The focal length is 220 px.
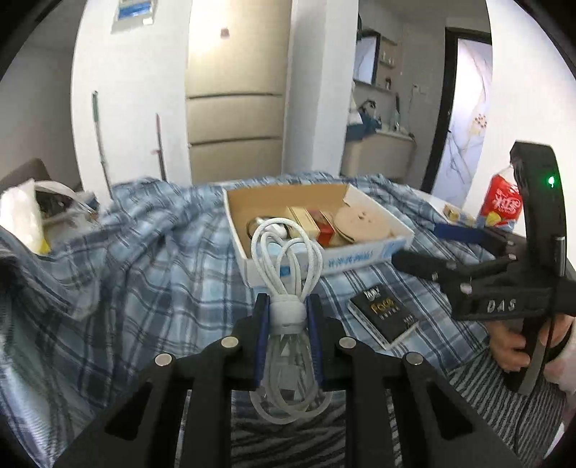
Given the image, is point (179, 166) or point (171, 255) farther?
point (179, 166)

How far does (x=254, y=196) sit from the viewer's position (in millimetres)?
358

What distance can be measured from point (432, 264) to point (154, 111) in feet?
5.45

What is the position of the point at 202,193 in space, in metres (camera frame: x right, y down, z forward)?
(-0.168, -0.098, 0.406)

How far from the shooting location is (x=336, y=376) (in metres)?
0.06

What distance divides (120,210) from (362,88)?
2.09 m

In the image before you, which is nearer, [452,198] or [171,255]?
[171,255]

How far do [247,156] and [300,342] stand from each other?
1153 mm

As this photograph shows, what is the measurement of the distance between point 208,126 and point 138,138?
69.5 cm

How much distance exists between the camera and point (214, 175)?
1101mm

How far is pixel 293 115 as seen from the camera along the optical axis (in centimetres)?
146.2

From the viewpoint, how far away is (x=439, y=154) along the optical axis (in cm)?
157.0

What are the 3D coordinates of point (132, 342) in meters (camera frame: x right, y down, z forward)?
(-0.137, 0.088, 0.145)

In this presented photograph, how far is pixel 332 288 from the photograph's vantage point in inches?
9.42

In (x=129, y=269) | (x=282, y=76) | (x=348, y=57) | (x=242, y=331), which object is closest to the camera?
(x=242, y=331)

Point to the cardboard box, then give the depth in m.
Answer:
[360, 257], 0.257 m

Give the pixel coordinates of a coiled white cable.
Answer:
[286, 252]

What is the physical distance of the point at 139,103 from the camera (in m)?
1.01

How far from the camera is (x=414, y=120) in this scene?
166.8 centimetres
